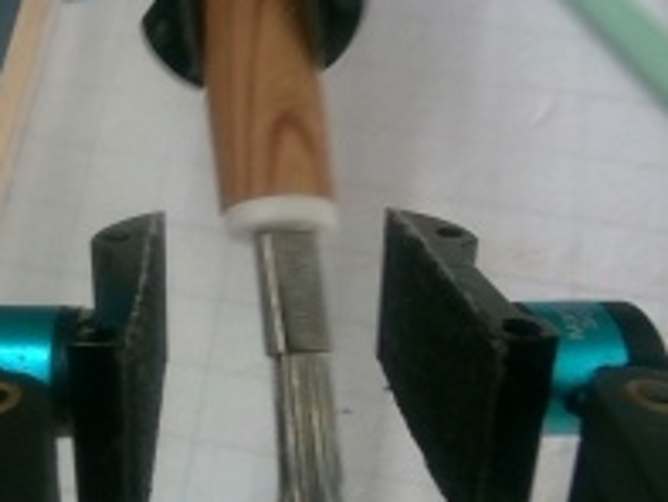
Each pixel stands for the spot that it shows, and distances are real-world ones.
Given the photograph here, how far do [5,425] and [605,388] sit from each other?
0.182ft

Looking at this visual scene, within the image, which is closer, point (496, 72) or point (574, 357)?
point (574, 357)

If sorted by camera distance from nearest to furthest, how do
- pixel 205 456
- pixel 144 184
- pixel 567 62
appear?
1. pixel 205 456
2. pixel 144 184
3. pixel 567 62

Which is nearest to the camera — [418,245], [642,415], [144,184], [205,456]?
[642,415]

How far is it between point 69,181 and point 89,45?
0.156 ft

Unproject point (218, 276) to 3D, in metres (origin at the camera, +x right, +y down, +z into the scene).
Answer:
(-0.033, 0.007, 0.209)

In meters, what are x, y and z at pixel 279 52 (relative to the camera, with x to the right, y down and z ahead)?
(-0.010, -0.034, 0.124)

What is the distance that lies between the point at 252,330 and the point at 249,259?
0.81 inches

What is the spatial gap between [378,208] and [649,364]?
0.453ft

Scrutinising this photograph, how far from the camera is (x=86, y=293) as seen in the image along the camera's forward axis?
0.204 metres

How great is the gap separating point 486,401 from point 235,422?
5.12 inches

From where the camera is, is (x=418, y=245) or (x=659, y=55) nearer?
(x=418, y=245)

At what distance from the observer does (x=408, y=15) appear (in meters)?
0.238

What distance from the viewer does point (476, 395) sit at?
8.1 centimetres

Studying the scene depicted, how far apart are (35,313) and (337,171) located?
14.8cm

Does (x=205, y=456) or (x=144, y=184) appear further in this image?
(x=144, y=184)

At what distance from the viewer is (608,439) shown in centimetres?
7.0

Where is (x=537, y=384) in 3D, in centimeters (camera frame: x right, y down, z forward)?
(1.9, 1.3, 7.7)

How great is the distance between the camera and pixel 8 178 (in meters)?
0.213

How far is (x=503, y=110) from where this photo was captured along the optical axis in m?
0.230

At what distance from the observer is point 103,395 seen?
2.86 inches

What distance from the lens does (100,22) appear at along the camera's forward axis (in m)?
0.230

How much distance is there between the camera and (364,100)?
22.8 centimetres
